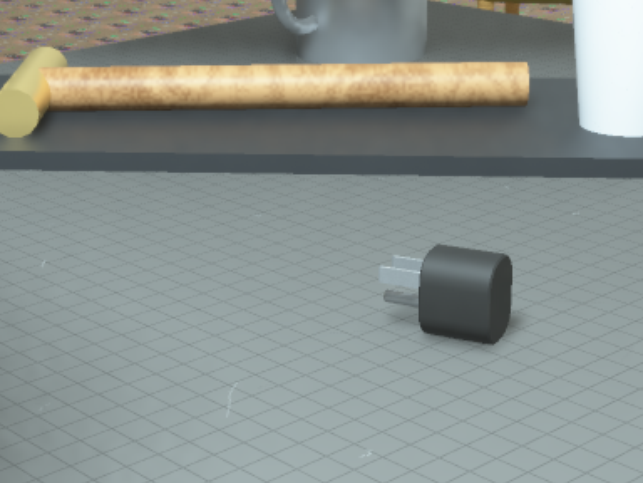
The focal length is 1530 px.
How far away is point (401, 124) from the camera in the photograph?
2.742ft

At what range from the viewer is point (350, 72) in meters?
0.855

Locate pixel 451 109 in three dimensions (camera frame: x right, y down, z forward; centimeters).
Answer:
(7.3, -7.4, 86.6)

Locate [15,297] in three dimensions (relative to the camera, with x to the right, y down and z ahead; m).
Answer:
(-0.125, 0.023, 0.621)

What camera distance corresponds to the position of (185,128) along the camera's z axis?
832 mm

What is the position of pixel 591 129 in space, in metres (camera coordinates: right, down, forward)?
(0.144, -0.059, 0.819)

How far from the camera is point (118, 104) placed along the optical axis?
33.75 inches

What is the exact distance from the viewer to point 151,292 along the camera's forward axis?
62.6 centimetres

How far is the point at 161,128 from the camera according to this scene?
2.732 ft

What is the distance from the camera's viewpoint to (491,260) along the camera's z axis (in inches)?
22.15

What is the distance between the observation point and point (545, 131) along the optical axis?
0.820 meters

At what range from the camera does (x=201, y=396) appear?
530 mm
